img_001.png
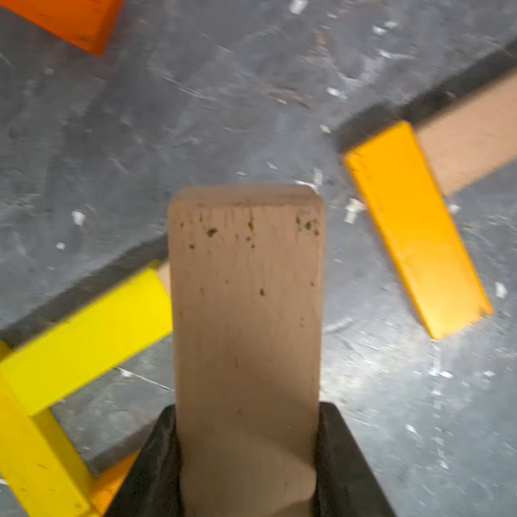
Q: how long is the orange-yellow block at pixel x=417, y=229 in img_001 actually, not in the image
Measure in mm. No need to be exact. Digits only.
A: 90
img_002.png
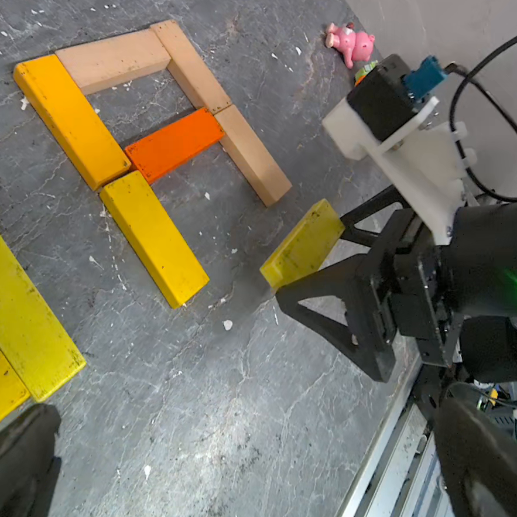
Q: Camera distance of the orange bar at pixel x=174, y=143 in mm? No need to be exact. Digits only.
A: 306
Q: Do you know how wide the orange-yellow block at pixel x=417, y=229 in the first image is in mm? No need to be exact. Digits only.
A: 30
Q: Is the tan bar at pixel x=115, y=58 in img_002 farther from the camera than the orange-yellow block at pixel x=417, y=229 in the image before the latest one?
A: Yes
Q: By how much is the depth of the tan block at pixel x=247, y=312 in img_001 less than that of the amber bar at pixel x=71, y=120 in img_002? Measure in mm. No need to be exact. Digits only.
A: 191
